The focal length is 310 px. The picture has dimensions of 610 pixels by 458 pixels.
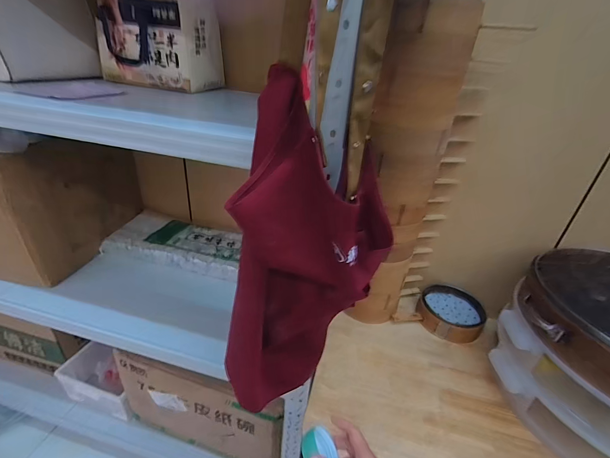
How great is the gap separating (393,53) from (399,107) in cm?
10.6

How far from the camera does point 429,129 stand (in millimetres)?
672

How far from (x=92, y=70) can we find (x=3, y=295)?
26.84 inches

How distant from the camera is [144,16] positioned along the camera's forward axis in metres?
0.691

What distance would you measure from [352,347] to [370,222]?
20.56 inches

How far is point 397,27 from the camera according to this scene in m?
0.607

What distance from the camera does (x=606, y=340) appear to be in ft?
1.804

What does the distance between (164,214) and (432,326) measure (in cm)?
104.1

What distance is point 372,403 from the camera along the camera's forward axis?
0.715 meters

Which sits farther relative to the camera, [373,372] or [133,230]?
[133,230]

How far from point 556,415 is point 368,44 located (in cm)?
81.1

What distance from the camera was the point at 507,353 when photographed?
0.727 meters

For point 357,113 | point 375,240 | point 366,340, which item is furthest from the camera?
point 366,340

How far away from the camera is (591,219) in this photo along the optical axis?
2.897 ft

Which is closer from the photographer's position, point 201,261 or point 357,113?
point 357,113

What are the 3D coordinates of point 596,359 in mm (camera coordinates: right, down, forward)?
(537, 239, 562)

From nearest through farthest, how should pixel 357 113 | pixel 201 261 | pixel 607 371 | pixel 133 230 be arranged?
pixel 357 113
pixel 607 371
pixel 201 261
pixel 133 230

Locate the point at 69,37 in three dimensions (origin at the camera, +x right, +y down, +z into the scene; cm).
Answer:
(-57.7, -46.8, 74.8)

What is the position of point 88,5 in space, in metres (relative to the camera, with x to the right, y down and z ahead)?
(-0.577, -0.593, 0.813)

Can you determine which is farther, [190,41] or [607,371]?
[190,41]

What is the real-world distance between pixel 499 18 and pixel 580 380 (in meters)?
0.788

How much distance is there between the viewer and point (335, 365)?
0.798 m

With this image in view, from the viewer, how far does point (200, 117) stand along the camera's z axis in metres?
0.908
